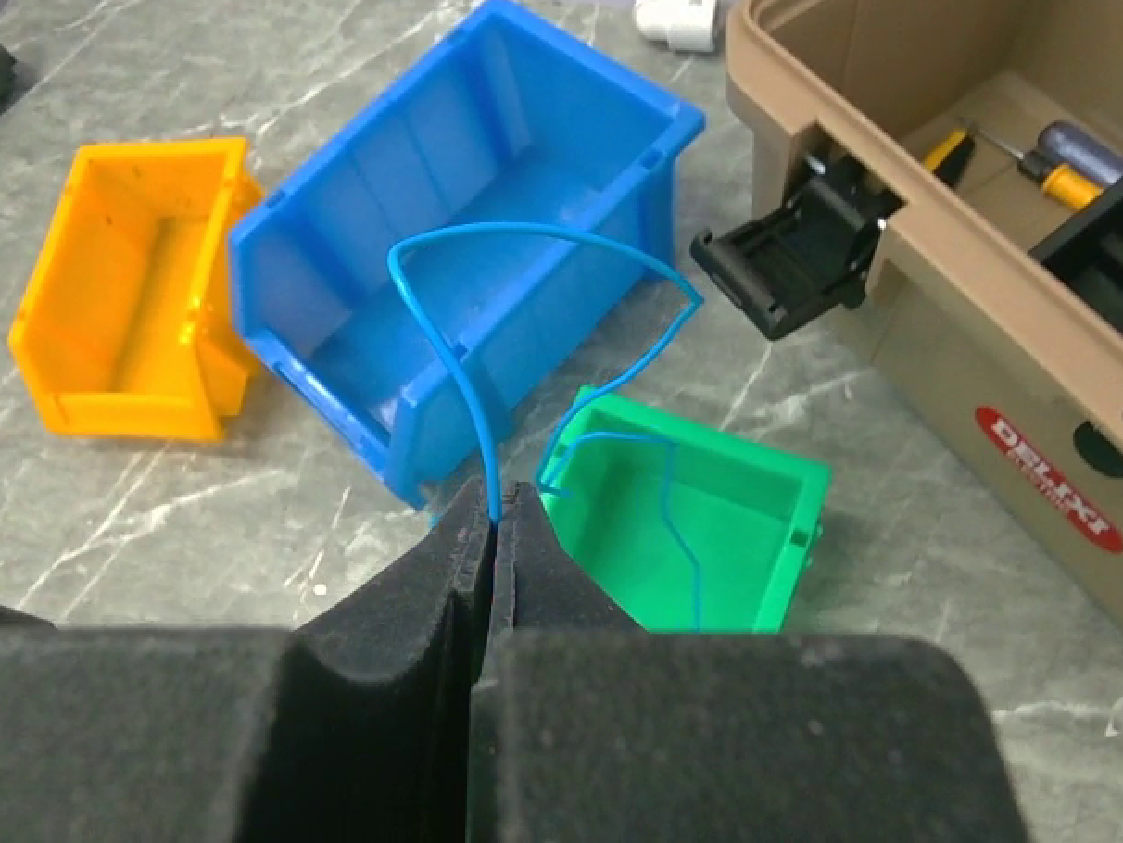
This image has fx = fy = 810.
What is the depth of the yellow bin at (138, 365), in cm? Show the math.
Physical size ≈ 18.5 cm
Edges: (132, 435), (135, 142)
Apparent size = √((135 - 132)² + (435 - 142)²) = 293 px
Depth = focal length × physical size / apparent size = 810 × 18.5 / 293 = 51.1 cm
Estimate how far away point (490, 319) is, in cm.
37.0
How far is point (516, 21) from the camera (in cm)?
43.8
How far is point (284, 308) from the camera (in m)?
0.469
